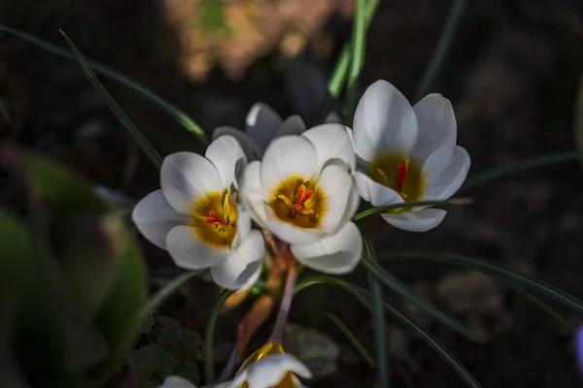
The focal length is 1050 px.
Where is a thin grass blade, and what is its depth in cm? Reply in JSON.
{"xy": [116, 108], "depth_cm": 30.9}
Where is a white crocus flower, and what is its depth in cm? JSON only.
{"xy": [204, 215], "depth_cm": 30.9}
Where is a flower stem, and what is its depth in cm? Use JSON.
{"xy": [285, 306], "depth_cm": 31.6}
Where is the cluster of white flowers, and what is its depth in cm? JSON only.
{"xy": [304, 185], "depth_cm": 30.8}
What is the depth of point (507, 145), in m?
0.46
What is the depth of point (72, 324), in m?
0.26
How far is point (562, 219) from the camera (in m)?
0.44
